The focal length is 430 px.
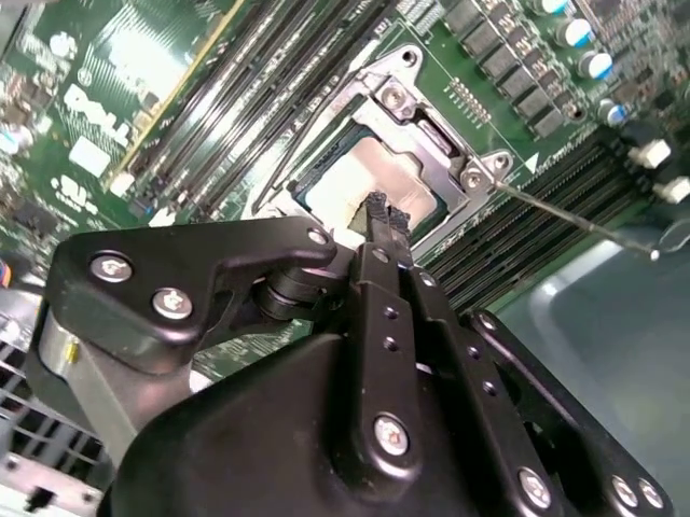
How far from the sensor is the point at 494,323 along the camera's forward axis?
11.9 centimetres

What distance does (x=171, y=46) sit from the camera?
0.152 meters

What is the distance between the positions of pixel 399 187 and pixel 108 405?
5.16 inches

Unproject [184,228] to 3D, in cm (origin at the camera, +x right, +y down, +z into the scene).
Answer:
(-3.3, -0.6, 8.9)

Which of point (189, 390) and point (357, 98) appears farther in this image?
point (357, 98)

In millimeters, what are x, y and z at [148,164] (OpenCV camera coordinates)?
(-77, -36, 168)

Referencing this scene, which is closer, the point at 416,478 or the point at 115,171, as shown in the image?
the point at 416,478

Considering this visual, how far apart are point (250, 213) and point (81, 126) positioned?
0.074 m

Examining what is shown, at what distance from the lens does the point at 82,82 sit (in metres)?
0.159

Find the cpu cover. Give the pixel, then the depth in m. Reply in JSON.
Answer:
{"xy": [415, 120], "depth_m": 0.161}

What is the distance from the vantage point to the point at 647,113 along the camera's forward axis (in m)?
0.160

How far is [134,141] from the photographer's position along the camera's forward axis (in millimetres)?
170

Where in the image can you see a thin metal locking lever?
(571, 221)

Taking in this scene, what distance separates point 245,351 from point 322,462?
0.585ft

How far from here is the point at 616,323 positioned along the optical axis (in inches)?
6.56

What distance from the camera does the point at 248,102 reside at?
6.27 inches

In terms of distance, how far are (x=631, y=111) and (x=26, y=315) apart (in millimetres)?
309

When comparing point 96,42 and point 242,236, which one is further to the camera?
point 96,42

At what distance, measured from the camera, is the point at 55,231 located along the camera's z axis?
0.193 m
